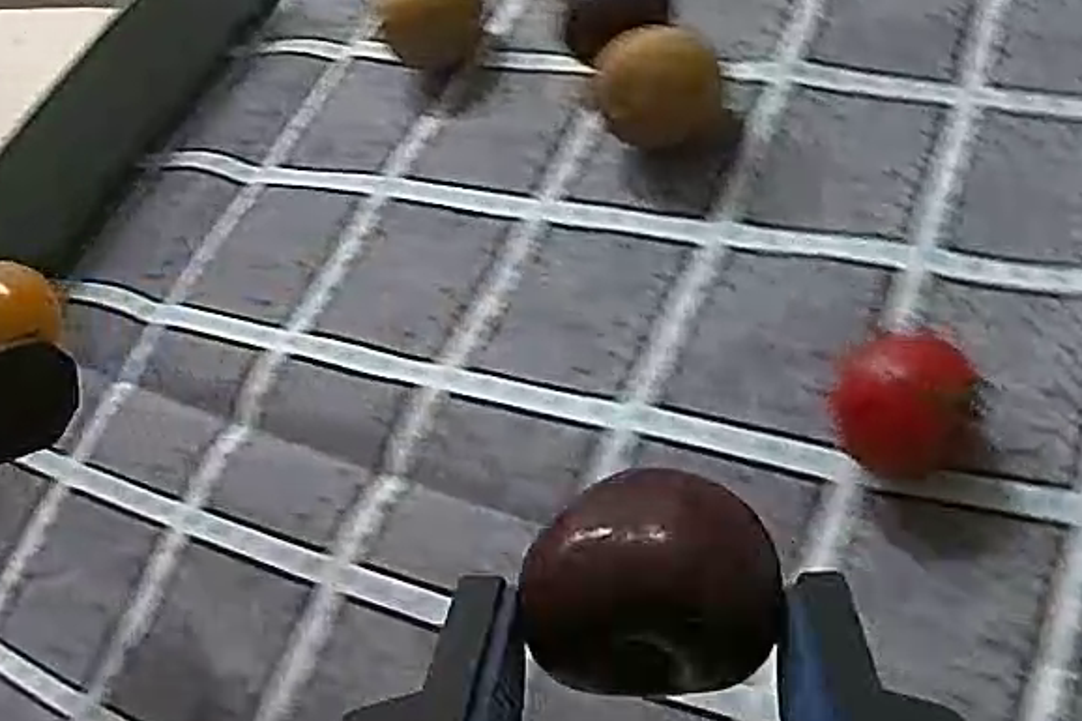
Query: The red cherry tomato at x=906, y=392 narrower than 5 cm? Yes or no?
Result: yes
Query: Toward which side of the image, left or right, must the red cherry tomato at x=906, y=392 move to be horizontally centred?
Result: left
